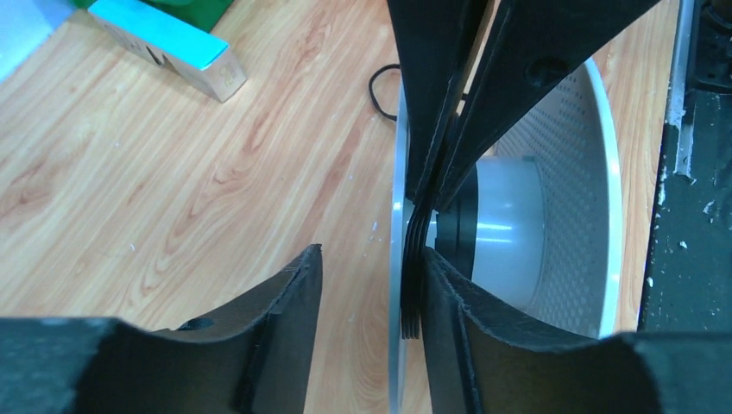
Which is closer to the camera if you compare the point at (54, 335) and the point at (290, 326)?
Going with the point at (54, 335).
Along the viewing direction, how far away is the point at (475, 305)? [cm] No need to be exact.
Maybe 9 centimetres.
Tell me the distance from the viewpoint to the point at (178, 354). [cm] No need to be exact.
4 centimetres.
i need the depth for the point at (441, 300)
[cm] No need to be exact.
That's 10 centimetres.
